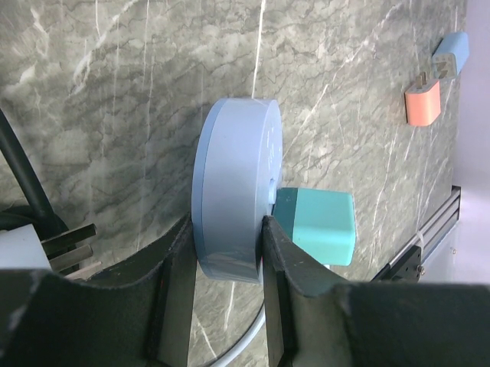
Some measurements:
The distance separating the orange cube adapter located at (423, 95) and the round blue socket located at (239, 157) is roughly 0.317 m.
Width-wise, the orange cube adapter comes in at 0.041 m.
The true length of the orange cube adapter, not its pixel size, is 0.061 m.
